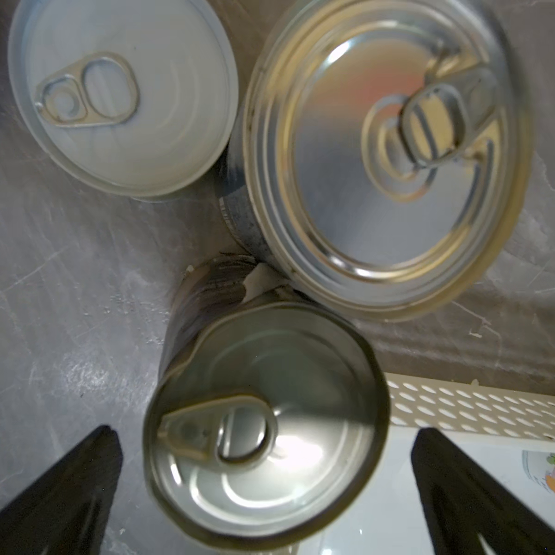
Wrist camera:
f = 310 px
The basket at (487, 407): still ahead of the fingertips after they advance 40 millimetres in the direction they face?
yes

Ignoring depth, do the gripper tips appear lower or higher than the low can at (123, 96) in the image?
lower

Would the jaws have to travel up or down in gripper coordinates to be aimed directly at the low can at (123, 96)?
up

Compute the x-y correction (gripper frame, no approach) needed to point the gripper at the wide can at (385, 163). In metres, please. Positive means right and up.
[+0.035, +0.073]

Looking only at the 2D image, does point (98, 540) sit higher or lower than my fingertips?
lower

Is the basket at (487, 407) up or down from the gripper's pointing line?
down

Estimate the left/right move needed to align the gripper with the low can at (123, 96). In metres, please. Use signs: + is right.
-0.050

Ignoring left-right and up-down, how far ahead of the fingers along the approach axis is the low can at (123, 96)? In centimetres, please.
6.3

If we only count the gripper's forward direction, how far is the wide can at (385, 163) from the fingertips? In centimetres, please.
2.7

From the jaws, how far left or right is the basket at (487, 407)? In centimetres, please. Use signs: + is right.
+13.7

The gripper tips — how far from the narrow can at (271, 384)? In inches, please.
0.8

